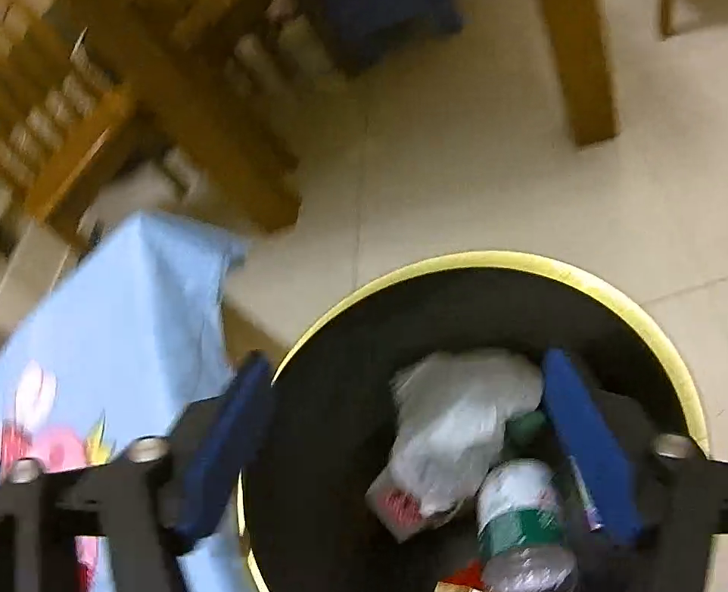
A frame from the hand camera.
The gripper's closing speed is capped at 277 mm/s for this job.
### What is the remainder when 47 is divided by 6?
The remainder is 5.

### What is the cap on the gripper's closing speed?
The closing speed is capped at 277 mm/s.

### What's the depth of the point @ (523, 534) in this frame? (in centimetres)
26 cm

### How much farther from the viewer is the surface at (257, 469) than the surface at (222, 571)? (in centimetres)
6 cm

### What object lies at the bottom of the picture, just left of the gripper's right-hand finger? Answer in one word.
Bottle

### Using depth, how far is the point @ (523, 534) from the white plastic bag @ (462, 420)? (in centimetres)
9 cm

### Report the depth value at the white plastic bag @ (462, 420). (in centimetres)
32 cm

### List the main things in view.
Round black bin with a yellow rim, crumpled white bag, bottle, light blue cloth, wooden furniture legs, tiled floor, gripper fingers

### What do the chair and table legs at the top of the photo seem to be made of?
They seem to be made of wood.

